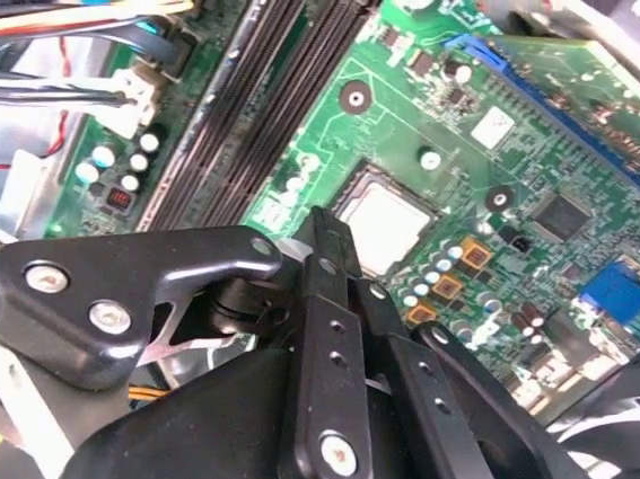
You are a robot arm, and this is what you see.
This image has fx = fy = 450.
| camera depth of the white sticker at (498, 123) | 17.0 cm |
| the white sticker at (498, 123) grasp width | 1.3 cm |
